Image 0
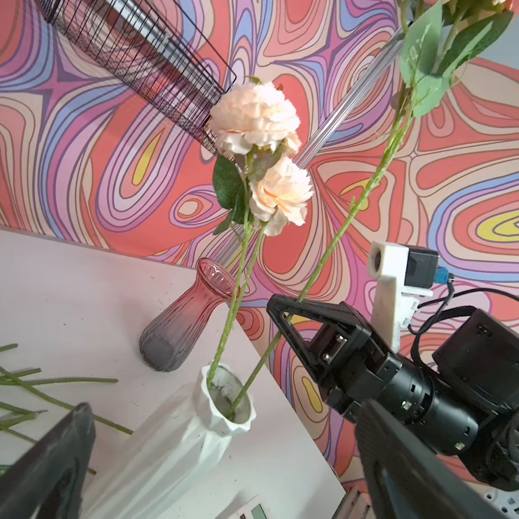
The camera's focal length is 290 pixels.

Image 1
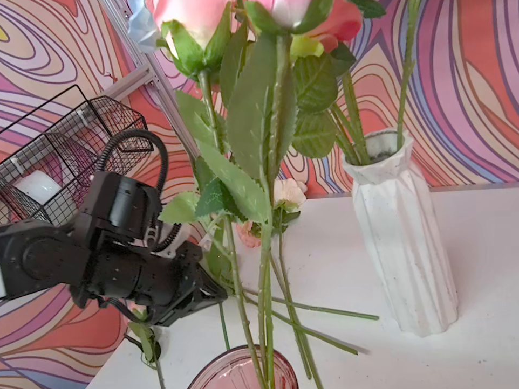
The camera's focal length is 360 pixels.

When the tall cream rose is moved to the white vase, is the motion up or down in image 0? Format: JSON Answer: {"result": "down"}
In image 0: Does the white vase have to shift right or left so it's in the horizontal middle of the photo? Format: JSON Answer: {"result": "right"}
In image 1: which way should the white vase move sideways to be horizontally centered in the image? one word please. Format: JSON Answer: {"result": "left"}
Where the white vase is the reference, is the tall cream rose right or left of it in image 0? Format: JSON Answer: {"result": "right"}
